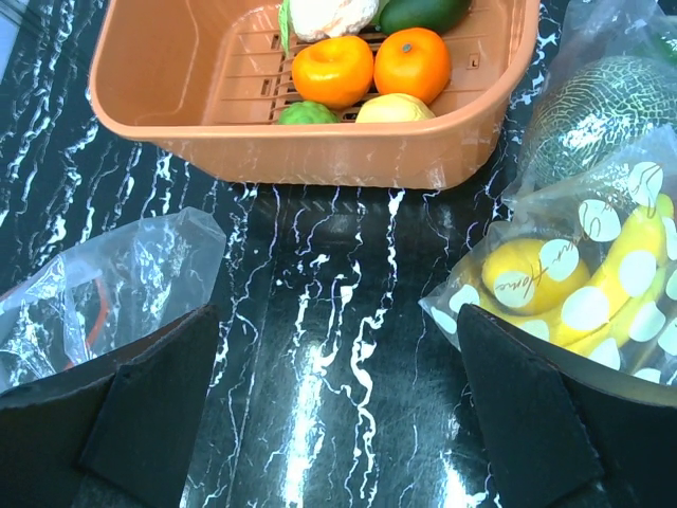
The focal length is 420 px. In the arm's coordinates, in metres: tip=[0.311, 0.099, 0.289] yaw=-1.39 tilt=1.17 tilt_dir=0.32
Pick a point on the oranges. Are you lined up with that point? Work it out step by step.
Oranges: pixel (333, 71)
Where the gripper would land, going straight down: (426, 352)
Offset right in the image ≈ -0.065 m
Offset up in the image ≈ 0.268 m
Image right, in the arm's axes = (cos(yaw), sin(yaw)) = (cos(-1.39), sin(-1.39)) = (0.180, -0.984)
Image up, in the arm's axes = (-sin(yaw), cos(yaw)) = (0.984, 0.180)
Move = offset right × image right + offset up × image up = -0.065 × (0.180, -0.984) + 0.268 × (0.984, 0.180) = (0.252, 0.112) m
New position = tip + move = (0.311, 0.099) + (0.252, 0.112) = (0.563, 0.211) m
Length of the move = √(0.252² + 0.112²) = 0.276 m
Lined up (within 0.02 m)? 0.276 ≥ 0.02, so no
